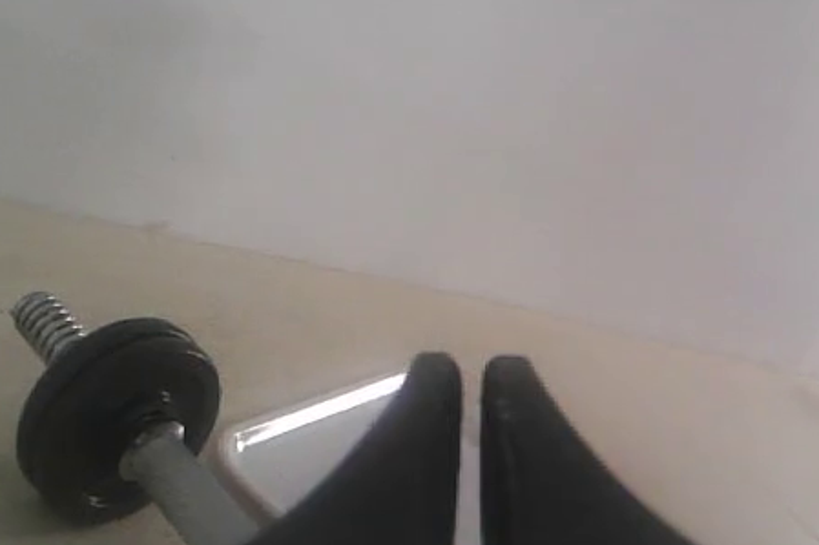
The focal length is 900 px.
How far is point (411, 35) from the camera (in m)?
0.78
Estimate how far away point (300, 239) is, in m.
0.83
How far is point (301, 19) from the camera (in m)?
0.72
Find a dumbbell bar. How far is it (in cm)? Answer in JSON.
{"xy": [119, 414], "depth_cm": 40.6}
